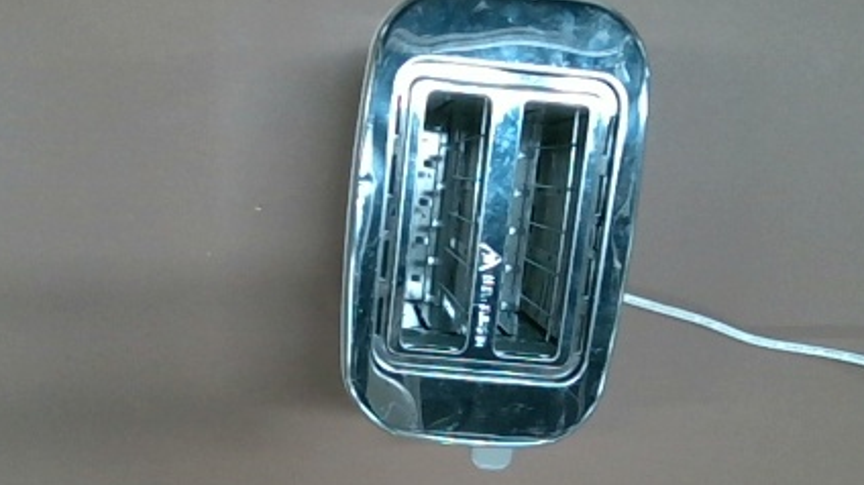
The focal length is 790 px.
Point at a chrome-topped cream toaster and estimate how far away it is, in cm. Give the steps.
Pixel: (494, 212)
Edges: (349, 198), (631, 237)
Size in pixels = sqrt((631 - 349)^2 + (237 - 198)^2) = 285 px
Real size: about 15.6 cm
Depth = focal length * real size / size in pixels = 790 * 15.6 / 285 = 43.2 cm
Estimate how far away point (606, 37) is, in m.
0.410
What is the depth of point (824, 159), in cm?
60.2
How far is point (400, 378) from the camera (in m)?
0.440
